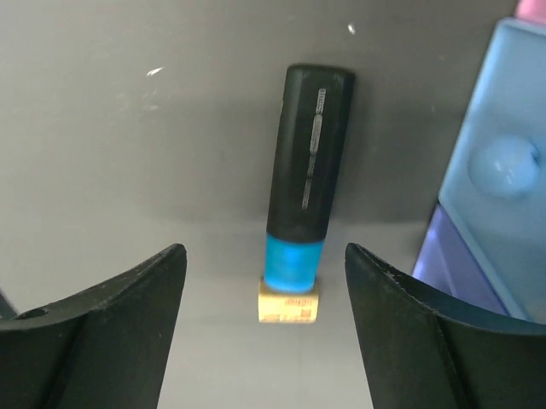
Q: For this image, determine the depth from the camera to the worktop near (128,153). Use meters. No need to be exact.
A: 0.14 meters
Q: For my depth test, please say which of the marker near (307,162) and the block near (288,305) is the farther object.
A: the block
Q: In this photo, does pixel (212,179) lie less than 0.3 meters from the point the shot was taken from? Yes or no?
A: yes
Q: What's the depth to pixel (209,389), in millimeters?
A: 267 millimeters
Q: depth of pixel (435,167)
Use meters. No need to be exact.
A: 0.14 meters
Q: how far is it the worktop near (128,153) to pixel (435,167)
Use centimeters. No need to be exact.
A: 13 centimeters
